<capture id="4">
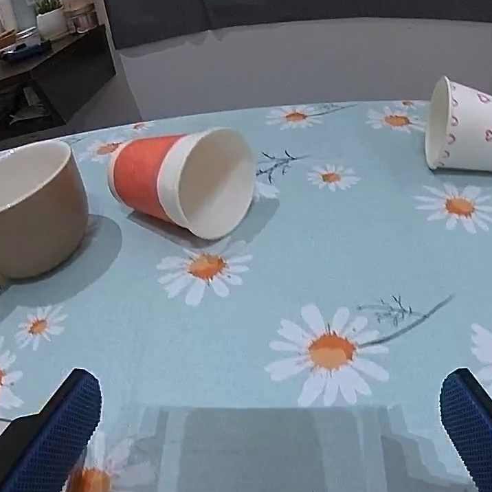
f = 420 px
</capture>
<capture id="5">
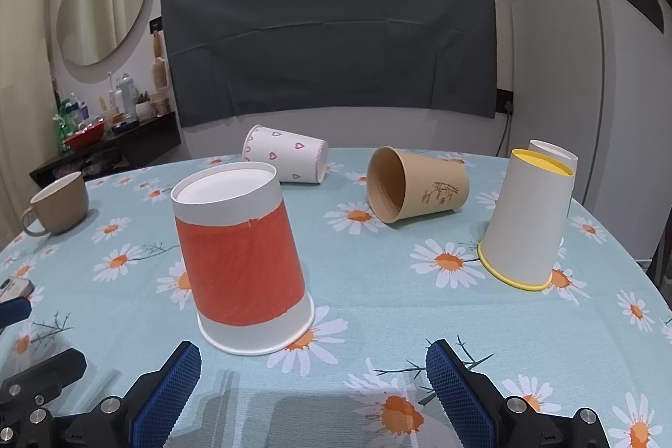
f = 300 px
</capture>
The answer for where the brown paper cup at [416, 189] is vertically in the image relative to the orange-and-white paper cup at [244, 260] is up.
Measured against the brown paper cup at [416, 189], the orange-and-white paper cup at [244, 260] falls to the left in the image.
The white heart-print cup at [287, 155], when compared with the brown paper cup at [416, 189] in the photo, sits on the left.
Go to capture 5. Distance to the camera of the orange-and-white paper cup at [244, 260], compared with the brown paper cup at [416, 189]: closer.
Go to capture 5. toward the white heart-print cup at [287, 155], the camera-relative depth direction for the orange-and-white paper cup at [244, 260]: farther
